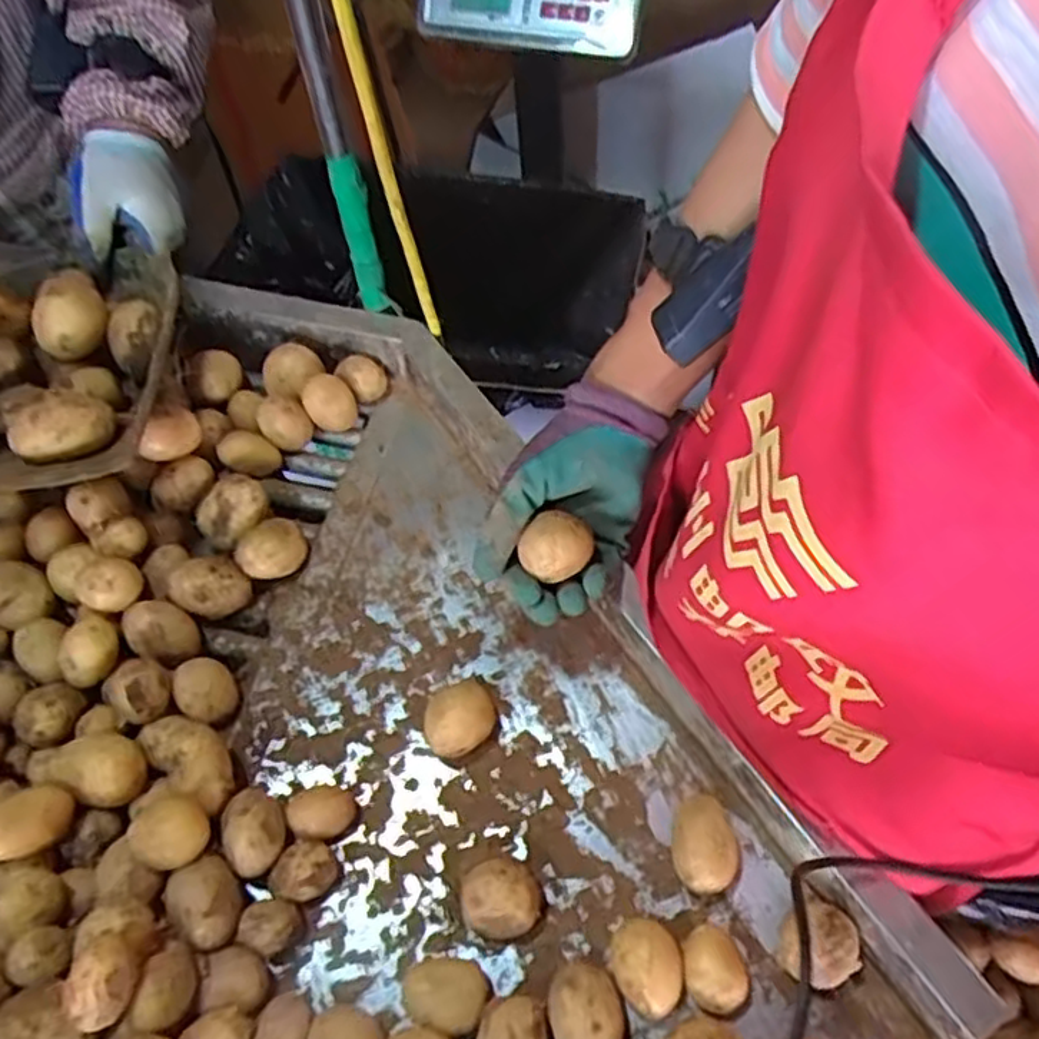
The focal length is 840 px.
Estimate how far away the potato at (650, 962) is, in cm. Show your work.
Edges: (646, 917), (646, 1019)
Physical span ≈ 5.5 cm
Span in the image = 1019 - 917 = 102 px
Distance from the camera = focal length × physical span / span in the image = 840 × 5.5 / 102 = 45.3 cm
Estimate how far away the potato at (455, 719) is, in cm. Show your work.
Edges: (460, 680), (460, 760)
Physical span ≈ 5.0 cm
Span in the image = 760 - 680 = 80 px
Distance from the camera = focal length × physical span / span in the image = 840 × 5.0 / 80 = 52.5 cm
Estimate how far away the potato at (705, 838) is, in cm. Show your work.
Edges: (689, 796), (717, 895)
Physical span ≈ 5.9 cm
Span in the image = √((717 - 689)² + (895 - 796)²) = 103 px
Distance from the camera = focal length × physical span / span in the image = 840 × 5.9 / 103 = 48.1 cm
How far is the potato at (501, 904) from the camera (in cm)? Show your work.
Edges: (501, 855), (501, 942)
Physical span ≈ 4.9 cm
Span in the image = 942 - 855 = 87 px
Distance from the camera = focal length × physical span / span in the image = 840 × 4.9 / 87 = 47.3 cm
